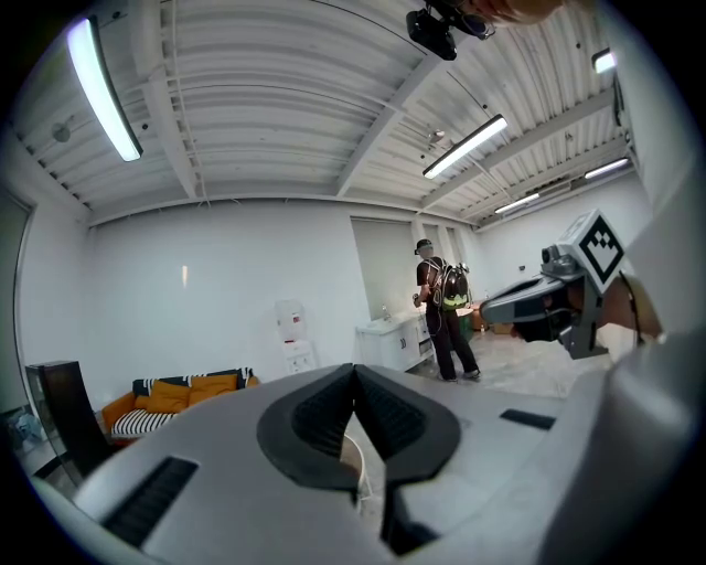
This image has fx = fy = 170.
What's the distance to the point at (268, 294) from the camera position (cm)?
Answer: The point at (268, 294) has a depth from the camera of 193.8 cm.
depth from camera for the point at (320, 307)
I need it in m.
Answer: The camera sees the point at (320, 307) at a depth of 2.200 m.
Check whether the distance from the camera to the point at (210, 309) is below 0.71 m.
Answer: no
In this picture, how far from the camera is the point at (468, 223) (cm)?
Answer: The point at (468, 223) has a depth from the camera of 474.9 cm.
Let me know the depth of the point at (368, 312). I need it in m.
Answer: The depth of the point at (368, 312) is 2.510 m.
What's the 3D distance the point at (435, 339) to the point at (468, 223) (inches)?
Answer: The real-world distance between the point at (435, 339) and the point at (468, 223) is approximately 191.2 in.
